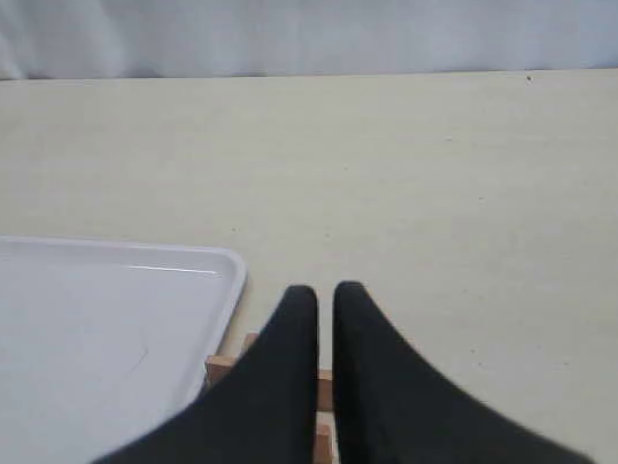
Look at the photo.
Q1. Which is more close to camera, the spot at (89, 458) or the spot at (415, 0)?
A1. the spot at (89, 458)

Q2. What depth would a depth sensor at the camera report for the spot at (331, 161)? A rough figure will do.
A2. 517 millimetres

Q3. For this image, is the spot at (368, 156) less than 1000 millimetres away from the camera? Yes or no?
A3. yes

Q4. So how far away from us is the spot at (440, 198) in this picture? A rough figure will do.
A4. 461 millimetres

